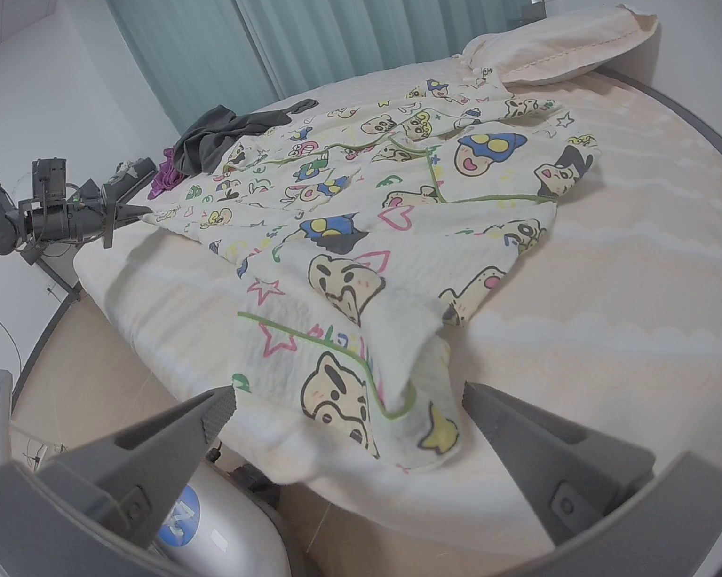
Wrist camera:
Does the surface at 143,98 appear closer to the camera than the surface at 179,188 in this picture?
No
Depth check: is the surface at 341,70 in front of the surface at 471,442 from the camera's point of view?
No
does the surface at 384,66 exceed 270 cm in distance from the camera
No
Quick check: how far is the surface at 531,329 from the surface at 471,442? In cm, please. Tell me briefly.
My estimate is 5.9 cm.
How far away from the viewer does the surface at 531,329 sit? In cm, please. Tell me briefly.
Its depth is about 10.5 cm.
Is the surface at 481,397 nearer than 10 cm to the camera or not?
Yes
